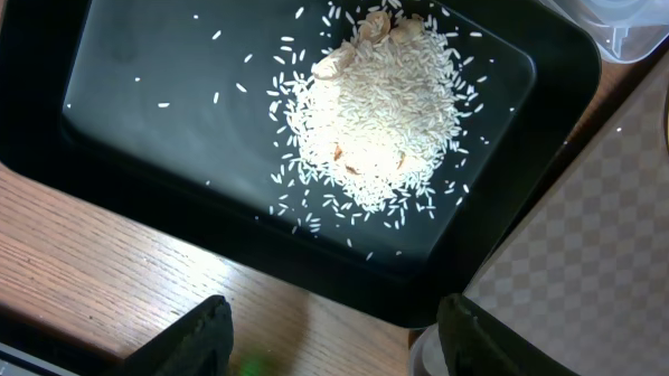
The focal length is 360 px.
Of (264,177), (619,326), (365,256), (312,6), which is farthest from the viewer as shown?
(619,326)

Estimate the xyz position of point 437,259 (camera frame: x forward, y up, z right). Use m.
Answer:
(0.246, -0.048, 0.070)

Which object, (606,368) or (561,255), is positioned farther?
(606,368)

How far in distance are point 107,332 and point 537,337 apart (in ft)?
1.051

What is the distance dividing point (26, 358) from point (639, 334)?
44.8 centimetres

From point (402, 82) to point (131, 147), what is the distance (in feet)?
0.547

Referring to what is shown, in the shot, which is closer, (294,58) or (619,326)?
(294,58)

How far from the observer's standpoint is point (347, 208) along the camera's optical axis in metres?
0.238

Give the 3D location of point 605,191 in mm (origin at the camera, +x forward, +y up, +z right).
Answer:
(243, -3, 182)

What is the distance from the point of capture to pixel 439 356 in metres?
0.279

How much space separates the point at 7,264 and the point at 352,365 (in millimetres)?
254

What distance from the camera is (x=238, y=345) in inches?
10.65

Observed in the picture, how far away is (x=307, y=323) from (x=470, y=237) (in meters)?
0.132

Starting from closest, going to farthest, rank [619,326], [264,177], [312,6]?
[312,6]
[264,177]
[619,326]

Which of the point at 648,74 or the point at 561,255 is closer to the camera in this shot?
the point at 648,74

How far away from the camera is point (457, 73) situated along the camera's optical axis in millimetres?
214

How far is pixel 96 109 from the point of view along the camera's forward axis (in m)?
0.212

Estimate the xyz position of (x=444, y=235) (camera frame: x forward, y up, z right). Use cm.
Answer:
(24.5, -3.2, 7.4)

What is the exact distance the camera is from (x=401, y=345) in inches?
10.90

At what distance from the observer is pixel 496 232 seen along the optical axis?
21.4 centimetres

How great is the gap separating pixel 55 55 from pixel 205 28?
8.1cm

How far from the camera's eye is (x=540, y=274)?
260mm

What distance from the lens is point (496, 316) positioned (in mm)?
269
